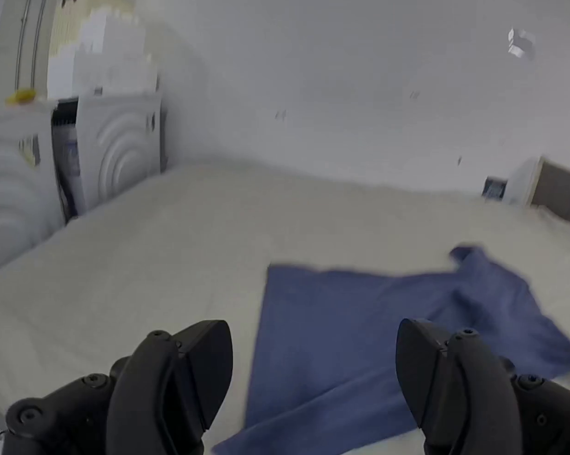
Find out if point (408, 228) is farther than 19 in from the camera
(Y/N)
Y.
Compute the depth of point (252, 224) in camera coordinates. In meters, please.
About 0.69 m.
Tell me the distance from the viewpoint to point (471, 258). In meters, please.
About 0.51 m.
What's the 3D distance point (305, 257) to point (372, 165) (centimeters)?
About 87 cm.
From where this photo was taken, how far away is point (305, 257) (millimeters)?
About 567 mm.
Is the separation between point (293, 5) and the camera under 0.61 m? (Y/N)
N.
